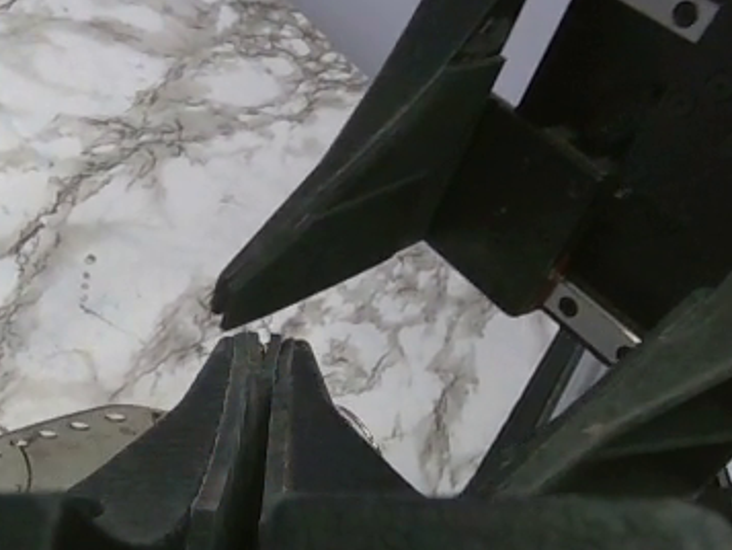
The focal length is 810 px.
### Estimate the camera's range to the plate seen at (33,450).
Roughly 39.8 cm from the viewpoint.

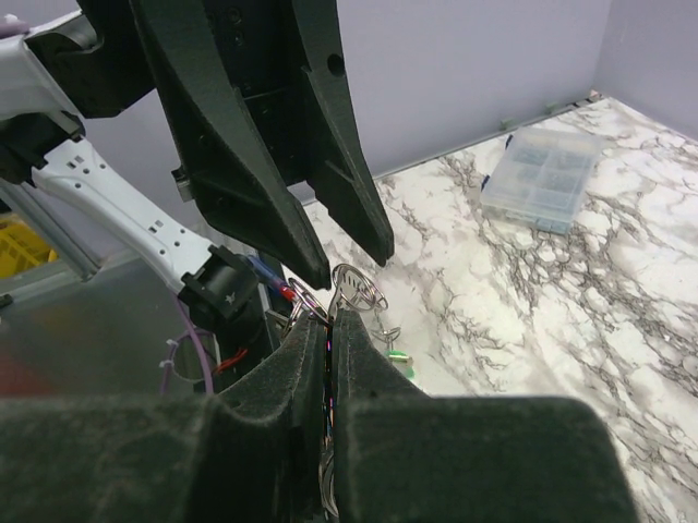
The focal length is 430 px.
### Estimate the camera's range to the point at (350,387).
Roughly 8.0 cm from the viewpoint.

